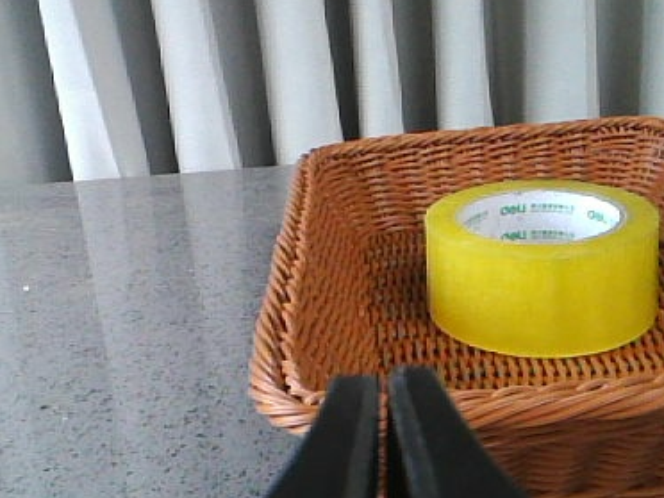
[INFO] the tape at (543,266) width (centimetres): 10.7
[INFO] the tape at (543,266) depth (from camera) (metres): 0.376
